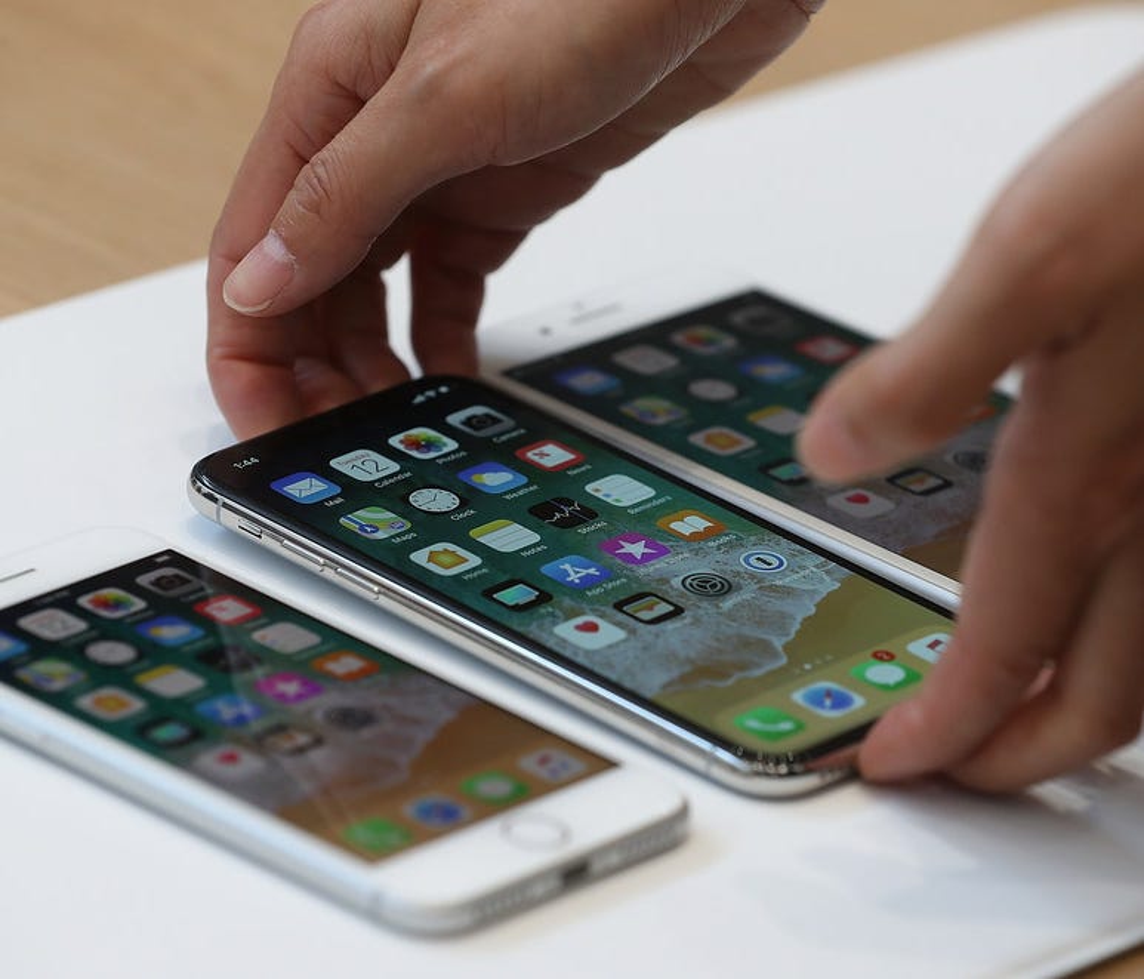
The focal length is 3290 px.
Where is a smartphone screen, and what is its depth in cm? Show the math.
Pixel: (592, 563)
Opposite edges: (225, 450), (912, 687)
Size in pixels = √((912 - 225)² + (687 - 450)²) = 727 px
Physical size ≈ 12.4 cm
Depth = focal length × physical size / size in pixels = 3290 × 12.4 / 727 = 56.1 cm
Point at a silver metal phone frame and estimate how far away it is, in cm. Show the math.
Pixel: (518, 656)
Opposite edges: (193, 496), (820, 787)
Size in pixels = √((820 - 193)² + (787 - 496)²) = 691 px
Physical size ≈ 11.3 cm
Depth = focal length × physical size / size in pixels = 3290 × 11.3 / 691 = 53.8 cm
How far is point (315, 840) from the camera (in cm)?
49.2
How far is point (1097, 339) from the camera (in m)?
0.471
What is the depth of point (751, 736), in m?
0.524
